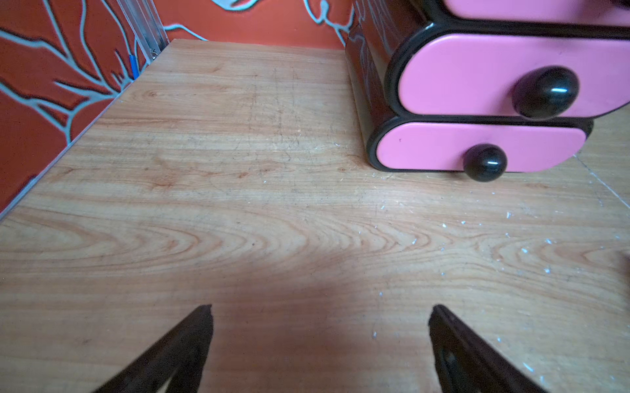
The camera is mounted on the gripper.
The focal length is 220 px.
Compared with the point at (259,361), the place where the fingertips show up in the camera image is higher.
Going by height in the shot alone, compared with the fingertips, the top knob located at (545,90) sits higher.
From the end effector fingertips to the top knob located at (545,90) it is 7.1 in.
